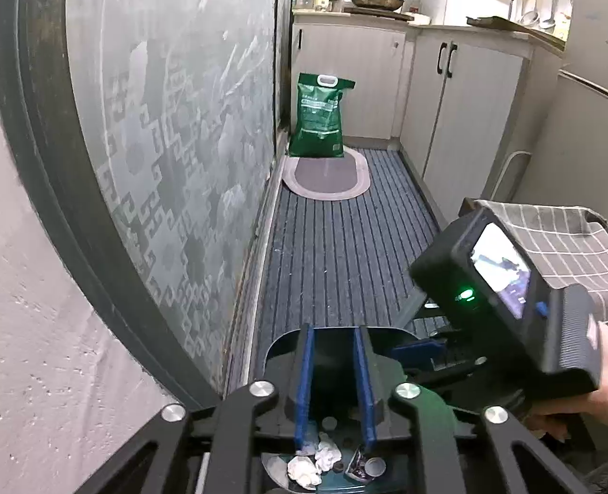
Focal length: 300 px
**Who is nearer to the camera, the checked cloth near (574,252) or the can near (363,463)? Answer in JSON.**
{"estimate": "checked cloth"}

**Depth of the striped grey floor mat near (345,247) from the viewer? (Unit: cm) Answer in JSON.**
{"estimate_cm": 92.8}

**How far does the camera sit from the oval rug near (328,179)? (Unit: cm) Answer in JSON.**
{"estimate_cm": 124.8}

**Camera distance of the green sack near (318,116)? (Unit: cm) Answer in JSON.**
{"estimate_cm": 130.0}

